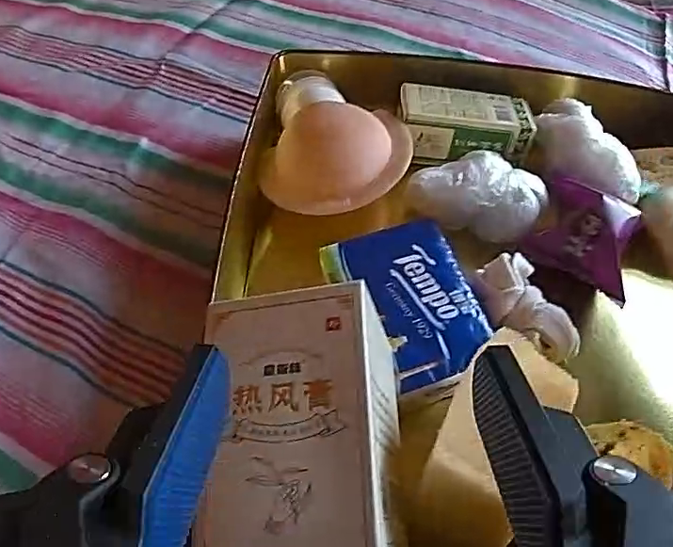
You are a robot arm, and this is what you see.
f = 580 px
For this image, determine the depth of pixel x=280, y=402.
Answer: 16.0 centimeters.
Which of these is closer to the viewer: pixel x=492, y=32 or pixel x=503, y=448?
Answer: Pixel x=503, y=448.
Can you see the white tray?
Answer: No.
